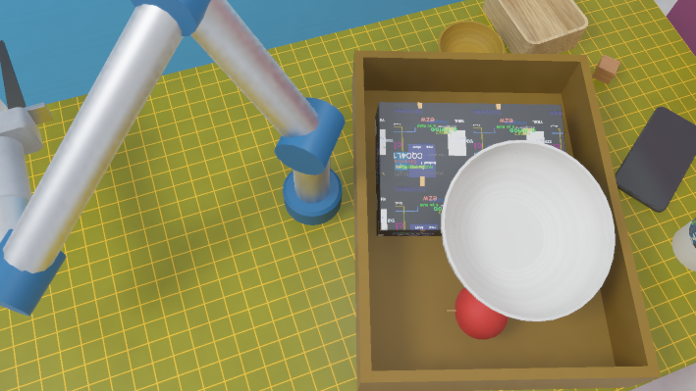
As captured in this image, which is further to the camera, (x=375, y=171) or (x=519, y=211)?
(x=375, y=171)

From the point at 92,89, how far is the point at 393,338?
401 millimetres

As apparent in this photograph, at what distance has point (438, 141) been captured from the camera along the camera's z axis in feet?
2.31

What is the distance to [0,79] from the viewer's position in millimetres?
1048

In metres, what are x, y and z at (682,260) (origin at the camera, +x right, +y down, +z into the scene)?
(0.407, 0.079, 0.730)

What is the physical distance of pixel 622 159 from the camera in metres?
0.80

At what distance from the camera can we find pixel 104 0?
97.2 cm

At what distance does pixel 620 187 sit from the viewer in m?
0.77

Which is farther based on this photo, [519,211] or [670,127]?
[670,127]

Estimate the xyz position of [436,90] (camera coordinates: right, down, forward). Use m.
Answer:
(0.120, -0.143, 0.824)

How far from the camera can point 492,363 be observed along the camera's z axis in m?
0.68

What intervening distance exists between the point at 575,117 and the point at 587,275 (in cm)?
23.7

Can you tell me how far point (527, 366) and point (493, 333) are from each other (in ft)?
0.22

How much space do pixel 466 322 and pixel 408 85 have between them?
0.33 m

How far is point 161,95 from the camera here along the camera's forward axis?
0.81 m

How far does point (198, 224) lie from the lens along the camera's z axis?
0.74 meters
